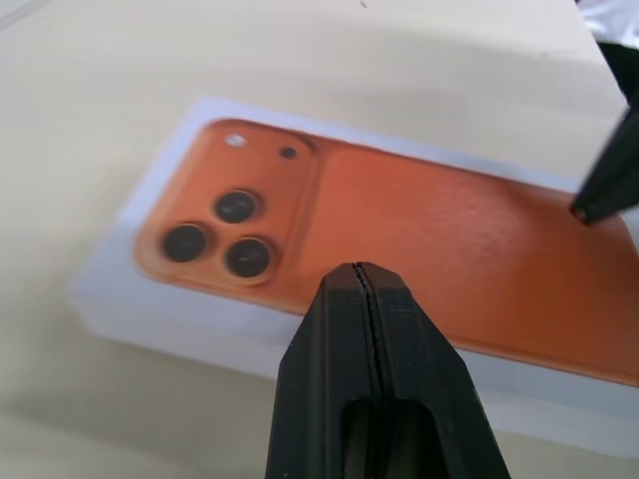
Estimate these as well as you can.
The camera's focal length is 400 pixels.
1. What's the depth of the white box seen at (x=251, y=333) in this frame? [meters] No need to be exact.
0.09 meters
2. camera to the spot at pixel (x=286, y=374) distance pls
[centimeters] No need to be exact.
6 centimeters
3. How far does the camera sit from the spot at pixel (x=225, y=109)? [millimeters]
137 millimeters
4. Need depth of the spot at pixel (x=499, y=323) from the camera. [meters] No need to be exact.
0.10 meters
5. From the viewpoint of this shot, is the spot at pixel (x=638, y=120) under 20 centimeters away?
yes
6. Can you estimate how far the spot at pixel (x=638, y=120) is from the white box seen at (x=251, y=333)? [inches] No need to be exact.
5 inches
